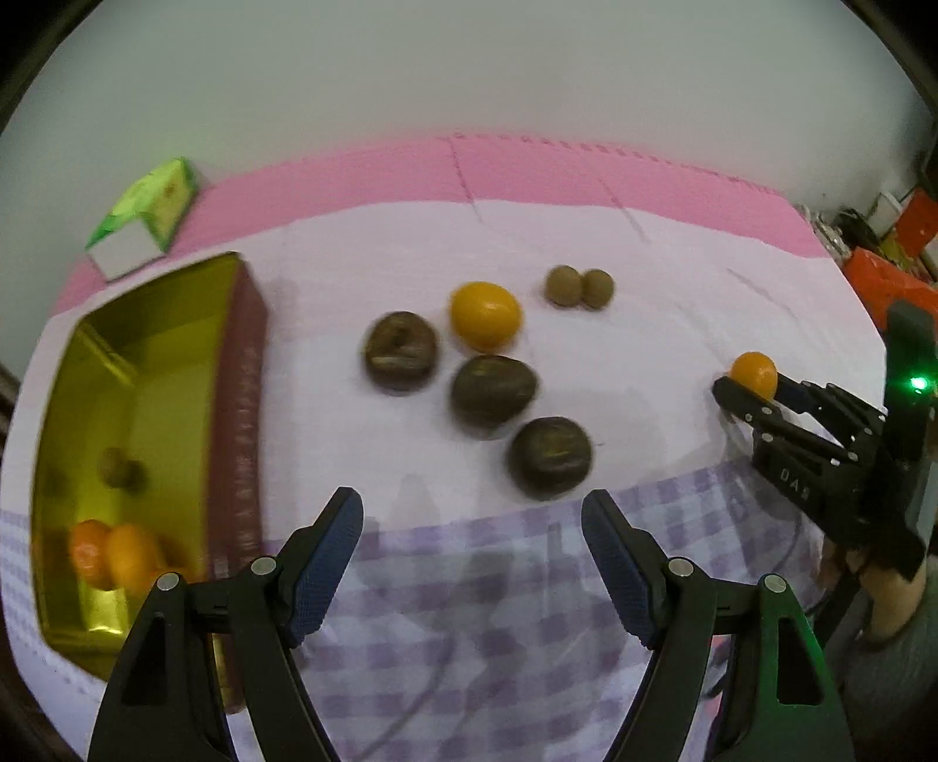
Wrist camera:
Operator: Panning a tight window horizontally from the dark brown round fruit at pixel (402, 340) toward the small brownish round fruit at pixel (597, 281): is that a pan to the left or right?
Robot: Right
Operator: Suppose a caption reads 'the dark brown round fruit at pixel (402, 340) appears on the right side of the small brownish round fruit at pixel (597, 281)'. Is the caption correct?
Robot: No
